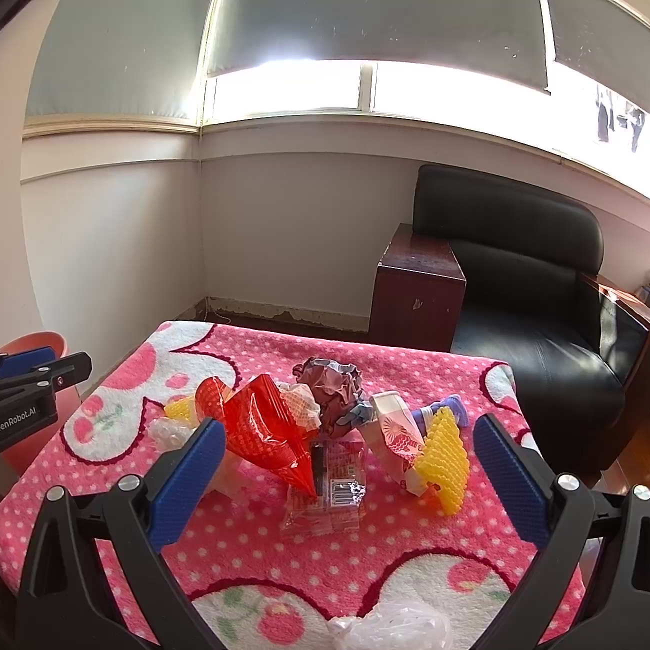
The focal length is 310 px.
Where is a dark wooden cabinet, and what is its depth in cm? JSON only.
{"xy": [418, 294], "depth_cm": 59.7}
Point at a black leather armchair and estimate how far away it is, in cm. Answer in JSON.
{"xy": [523, 299], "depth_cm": 96.0}
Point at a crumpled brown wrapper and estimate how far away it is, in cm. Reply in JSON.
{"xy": [331, 385], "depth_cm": 25.5}
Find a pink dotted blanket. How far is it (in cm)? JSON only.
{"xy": [258, 530], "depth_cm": 19.0}
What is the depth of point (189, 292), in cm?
139.5
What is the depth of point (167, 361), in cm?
35.4
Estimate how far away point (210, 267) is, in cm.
146.7
